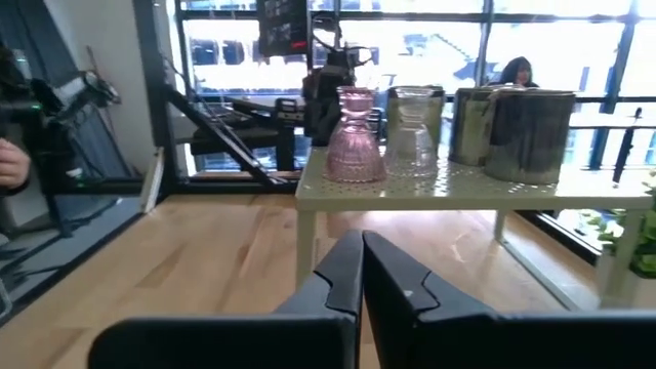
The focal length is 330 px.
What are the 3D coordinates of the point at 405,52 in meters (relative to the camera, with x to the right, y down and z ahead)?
(0.777, -1.450, 3.643)

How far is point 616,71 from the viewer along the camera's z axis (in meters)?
3.704

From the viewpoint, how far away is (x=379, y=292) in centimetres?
7.9

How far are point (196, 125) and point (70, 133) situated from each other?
0.958 ft

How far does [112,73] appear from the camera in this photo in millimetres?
2071

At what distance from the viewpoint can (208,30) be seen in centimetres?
312.4

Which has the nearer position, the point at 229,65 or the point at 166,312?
the point at 166,312

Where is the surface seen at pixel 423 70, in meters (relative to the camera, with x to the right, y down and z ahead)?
(0.992, -1.274, 3.690)

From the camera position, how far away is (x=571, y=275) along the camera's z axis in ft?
1.482

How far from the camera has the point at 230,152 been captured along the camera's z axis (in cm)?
72.6

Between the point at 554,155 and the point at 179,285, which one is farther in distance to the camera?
the point at 179,285

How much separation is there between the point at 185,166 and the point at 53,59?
1.698 m

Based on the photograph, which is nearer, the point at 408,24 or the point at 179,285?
the point at 179,285

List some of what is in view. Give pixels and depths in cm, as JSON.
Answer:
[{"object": "board", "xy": [431, 185], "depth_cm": 33.7}]

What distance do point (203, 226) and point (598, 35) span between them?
4649mm

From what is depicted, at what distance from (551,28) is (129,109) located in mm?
4126

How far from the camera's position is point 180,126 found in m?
0.751

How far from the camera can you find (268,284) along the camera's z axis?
0.429 m
